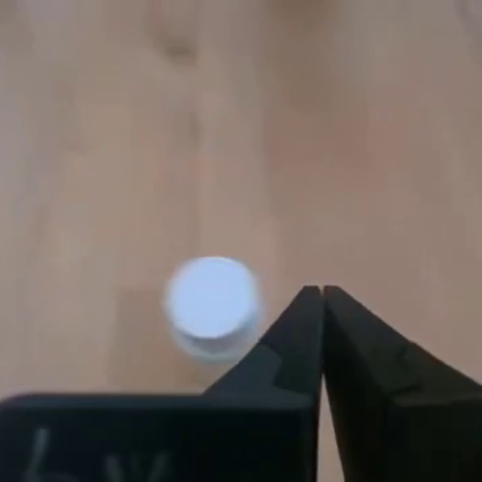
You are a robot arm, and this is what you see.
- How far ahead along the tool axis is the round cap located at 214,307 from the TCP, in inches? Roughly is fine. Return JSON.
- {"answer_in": 2}
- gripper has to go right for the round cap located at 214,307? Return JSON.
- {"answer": false}
